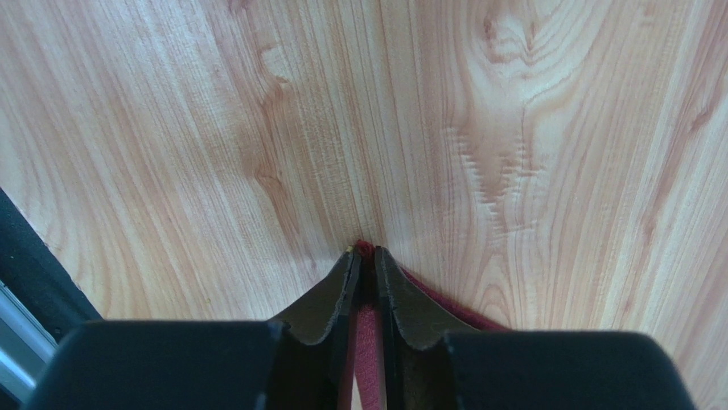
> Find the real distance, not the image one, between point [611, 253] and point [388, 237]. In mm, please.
Approx. 120 mm
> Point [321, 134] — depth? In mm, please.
Approx. 126 mm
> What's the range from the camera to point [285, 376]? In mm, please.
Approx. 36 mm
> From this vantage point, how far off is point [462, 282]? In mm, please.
Approx. 173 mm
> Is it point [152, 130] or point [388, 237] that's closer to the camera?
Point [152, 130]
